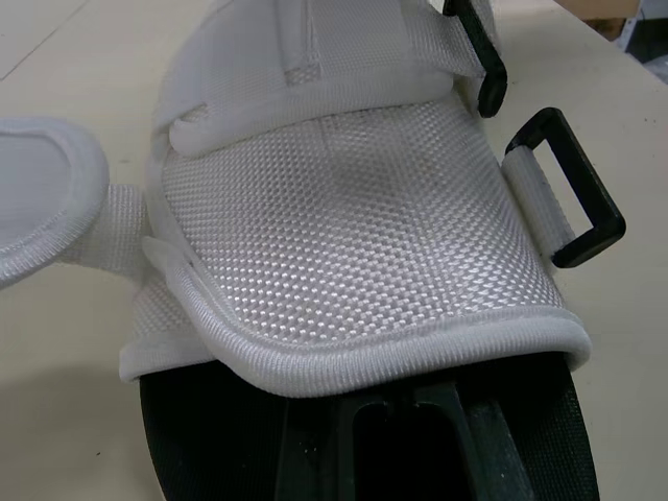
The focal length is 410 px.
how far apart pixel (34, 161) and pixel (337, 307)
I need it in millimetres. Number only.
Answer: 65
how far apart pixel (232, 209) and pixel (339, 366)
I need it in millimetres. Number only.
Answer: 39
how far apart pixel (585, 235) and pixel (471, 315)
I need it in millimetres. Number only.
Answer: 36
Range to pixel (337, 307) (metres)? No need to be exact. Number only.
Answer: 0.07
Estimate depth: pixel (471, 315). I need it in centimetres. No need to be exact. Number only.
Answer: 6
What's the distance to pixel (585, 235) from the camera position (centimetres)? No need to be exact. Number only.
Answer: 8
